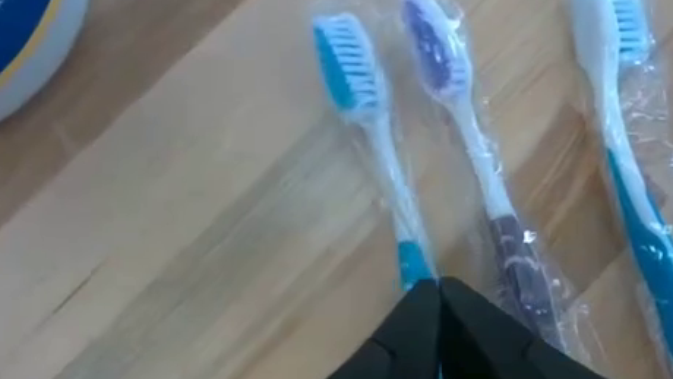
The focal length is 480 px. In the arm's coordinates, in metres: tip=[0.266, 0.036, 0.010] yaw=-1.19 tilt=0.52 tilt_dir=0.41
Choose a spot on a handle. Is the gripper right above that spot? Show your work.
Handle: at (530, 281)
Going straight down, the gripper lands at: (436, 290)
Offset right in the picture ~ 0.026 m
Offset up in the picture ~ 0.003 m
Picture right, in the arm's axes = (cos(yaw), sin(yaw)) = (cos(-1.19), sin(-1.19)) = (0.372, -0.928)
Picture up, in the arm's axes = (-sin(yaw), cos(yaw)) = (0.928, 0.372)
Move = offset right * picture right + offset up * picture up = 0.026 * (0.372, -0.928) + 0.003 * (0.928, 0.372) = (0.012, -0.023) m
New position = tip + move = (0.266, 0.036) + (0.012, -0.023) = (0.278, 0.013) m
Length of the move = sqrt(0.012**2 + (-0.023)**2) = 0.026 m
Lined up (within 0.02 m)? 0.026 >= 0.02, so no
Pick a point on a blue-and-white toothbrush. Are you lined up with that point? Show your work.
Blue-and-white toothbrush: at (354, 76)
Going straight down, the gripper lands at: (436, 290)
Offset right in the picture ~ -0.022 m
Offset up in the picture ~ 0.054 m
Picture right, in the arm's axes = (cos(yaw), sin(yaw)) = (cos(-1.19), sin(-1.19)) = (0.372, -0.928)
Picture up, in the arm's axes = (-sin(yaw), cos(yaw)) = (0.928, 0.372)
Move = offset right * picture right + offset up * picture up = -0.022 * (0.372, -0.928) + 0.054 * (0.928, 0.372) = (0.042, 0.041) m
New position = tip + move = (0.266, 0.036) + (0.042, 0.041) = (0.308, 0.077) m
Length of the move = sqrt(0.042**2 + 0.041**2) = 0.059 m
Lined up (within 0.02 m)? 0.059 >= 0.02, so no
